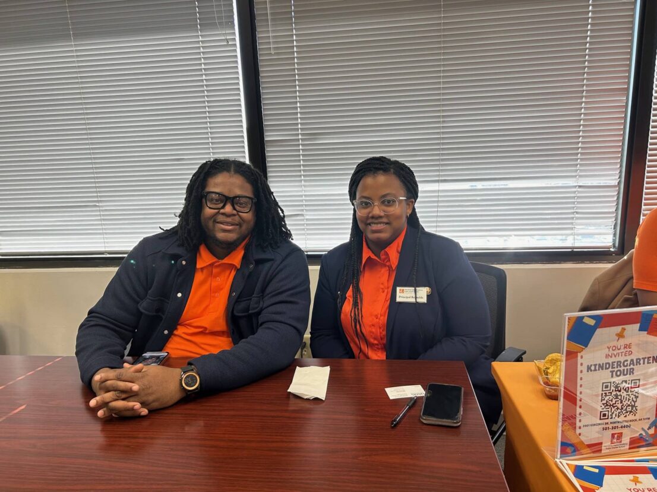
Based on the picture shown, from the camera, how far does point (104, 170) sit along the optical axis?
254cm

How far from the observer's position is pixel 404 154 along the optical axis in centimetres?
230

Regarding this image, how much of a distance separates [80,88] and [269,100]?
130 cm

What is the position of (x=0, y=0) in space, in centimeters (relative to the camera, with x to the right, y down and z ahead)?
(-217, -162, 240)

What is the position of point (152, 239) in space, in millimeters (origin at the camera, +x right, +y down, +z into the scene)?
(-774, -29, 1597)

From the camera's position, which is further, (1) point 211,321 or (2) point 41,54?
(2) point 41,54

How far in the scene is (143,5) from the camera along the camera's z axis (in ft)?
7.57

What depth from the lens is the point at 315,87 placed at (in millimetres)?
2295

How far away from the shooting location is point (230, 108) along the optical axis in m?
2.39

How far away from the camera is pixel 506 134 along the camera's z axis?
2197 mm

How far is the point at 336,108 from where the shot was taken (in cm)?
231

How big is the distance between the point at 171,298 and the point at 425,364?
3.31 feet

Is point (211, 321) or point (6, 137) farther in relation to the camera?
point (6, 137)

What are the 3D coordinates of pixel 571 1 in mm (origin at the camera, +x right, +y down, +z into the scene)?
(1358, -1370, 2033)

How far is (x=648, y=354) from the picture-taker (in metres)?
0.72

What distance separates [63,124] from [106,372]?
2.22m

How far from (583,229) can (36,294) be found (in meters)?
3.72

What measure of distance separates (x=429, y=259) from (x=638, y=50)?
180 centimetres

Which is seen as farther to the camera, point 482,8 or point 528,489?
point 482,8

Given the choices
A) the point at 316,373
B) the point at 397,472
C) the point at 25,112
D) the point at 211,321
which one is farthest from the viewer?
the point at 25,112

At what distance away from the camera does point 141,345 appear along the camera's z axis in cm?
151

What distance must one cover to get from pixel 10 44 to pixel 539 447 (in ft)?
11.7

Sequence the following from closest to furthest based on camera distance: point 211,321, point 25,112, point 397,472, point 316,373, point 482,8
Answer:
point 397,472
point 316,373
point 211,321
point 482,8
point 25,112
